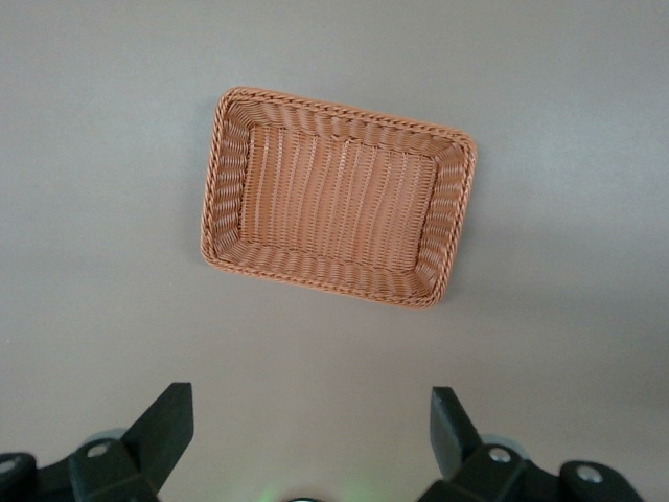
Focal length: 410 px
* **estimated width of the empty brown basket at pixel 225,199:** 24 cm
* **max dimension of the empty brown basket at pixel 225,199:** 35 cm
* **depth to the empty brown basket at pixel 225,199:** 57 cm
